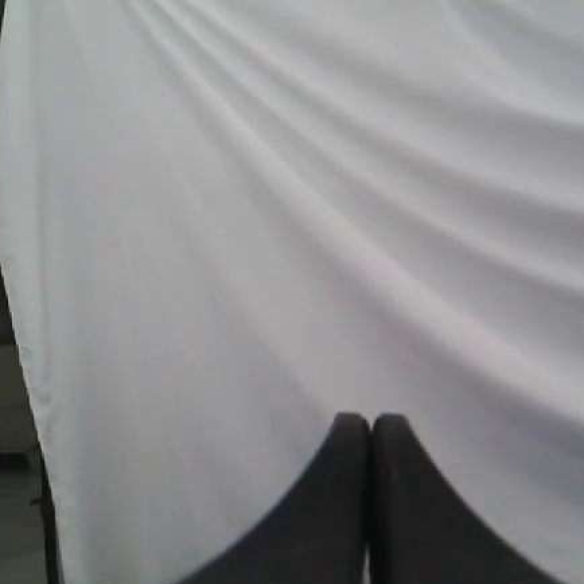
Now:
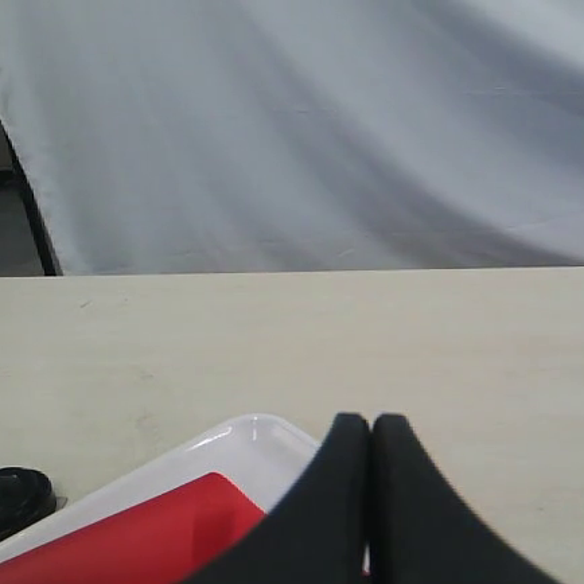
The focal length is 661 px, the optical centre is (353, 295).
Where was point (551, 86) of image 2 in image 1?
[544, 432]
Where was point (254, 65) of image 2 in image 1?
[278, 403]
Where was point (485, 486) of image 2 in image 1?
out of view
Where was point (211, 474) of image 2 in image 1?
out of view
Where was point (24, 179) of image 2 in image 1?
[49, 496]
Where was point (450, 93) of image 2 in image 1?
[453, 434]
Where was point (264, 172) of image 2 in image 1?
hidden
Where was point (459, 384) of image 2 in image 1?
out of view
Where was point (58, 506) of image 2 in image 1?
out of view
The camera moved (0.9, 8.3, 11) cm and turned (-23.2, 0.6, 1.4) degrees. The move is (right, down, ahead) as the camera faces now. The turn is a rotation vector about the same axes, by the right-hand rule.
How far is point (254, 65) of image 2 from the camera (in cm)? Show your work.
Match in image 1: (278, 403)
Lens distortion: small
Without the rotation = (278, 403) rotated by (23.2, -0.6, -1.4) degrees = (269, 133)
Parallax in y = 133 − 65 = 68 px
Pixels from centre = 133 − 295 = -162 px
Depth = (focal length × move down − pixels from centre × move ahead) / parallax = (661 × 8.3 − (-162) × 11) / 68 = (5486.3 − (-1782)) / 68 = 7268.3 / 68 = 106.9 cm
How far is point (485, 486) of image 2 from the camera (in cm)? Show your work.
Match in image 1: out of view, so can't triangulate
Estimated depth ≈ 40.9 cm
